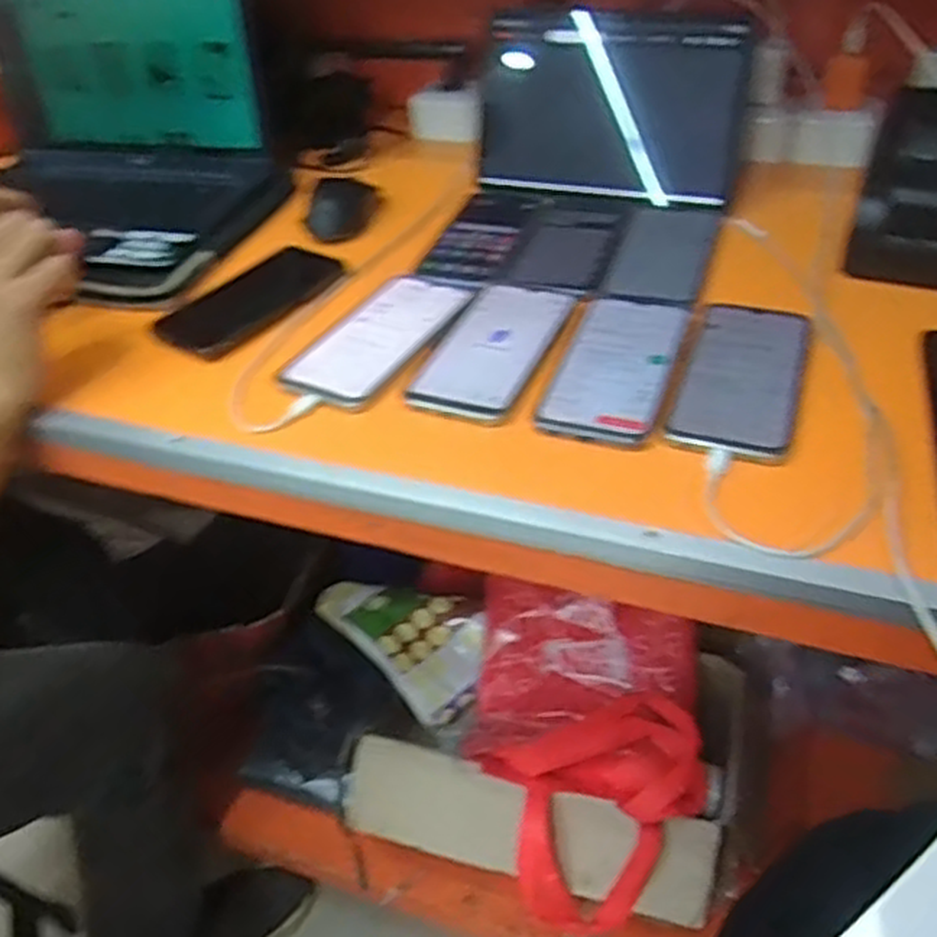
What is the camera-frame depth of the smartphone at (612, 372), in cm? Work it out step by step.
Opposite edges: (632, 301), (585, 439)
Actual size parallel to the image plane ≈ 10.4 cm
Size in the image = sqrt((632 - 585)^2 + (439 - 301)^2) = 146 px
Focal length ≈ 850 px
Depth = focal length * actual size / size in the image = 850 * 10.4 / 146 = 60.5 cm
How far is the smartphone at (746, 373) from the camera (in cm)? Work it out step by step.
Opposite edges: (759, 309), (731, 453)
Actual size parallel to the image plane ≈ 10.1 cm
Size in the image = sqrt((759 - 731)^2 + (453 - 309)^2) = 147 px
Depth = focal length * actual size / size in the image = 850 * 10.1 / 147 = 58.4 cm
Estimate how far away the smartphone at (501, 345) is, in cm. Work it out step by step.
Opposite edges: (407, 401), (575, 298)
Actual size parallel to the image plane ≈ 14.7 cm
Size in the image = sqrt((575 - 407)^2 + (401 - 298)^2) = 197 px
Depth = focal length * actual size / size in the image = 850 * 14.7 / 197 = 63.4 cm
